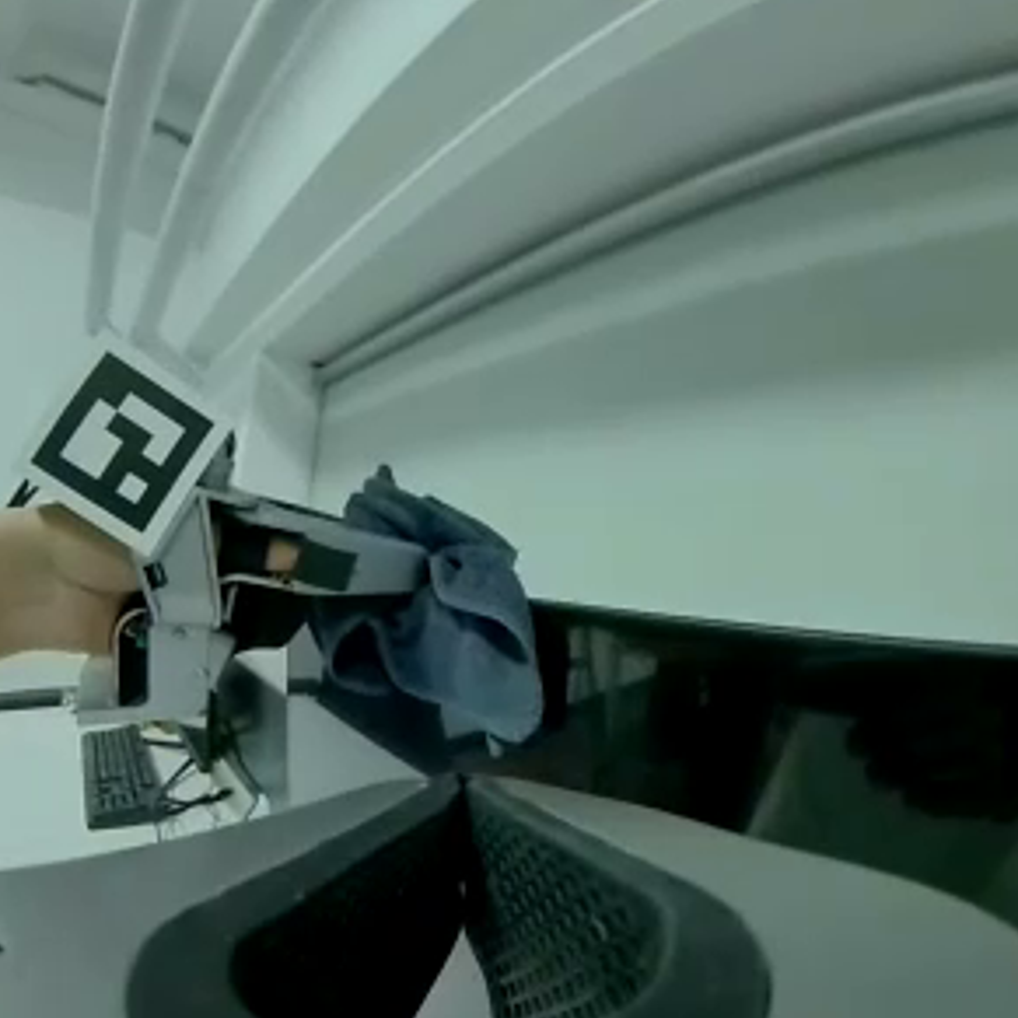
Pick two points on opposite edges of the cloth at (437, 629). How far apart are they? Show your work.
Physical size ~ 9.4 cm
Endpoints: (416, 693), (474, 520)
Apparent size = sqrt((474 - 416)**2 + (693 - 520)**2) = 182 px
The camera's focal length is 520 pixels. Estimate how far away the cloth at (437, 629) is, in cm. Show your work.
Depth = focal length * physical size / apparent size = 520 * 9.4 / 182 = 26.9 cm
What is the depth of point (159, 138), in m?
2.028
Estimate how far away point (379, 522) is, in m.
0.274
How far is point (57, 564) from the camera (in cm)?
18.8
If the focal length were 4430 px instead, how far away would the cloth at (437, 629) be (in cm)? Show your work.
Depth = focal length * physical size / apparent size = 4430 * 9.4 / 182 = 228.8 cm
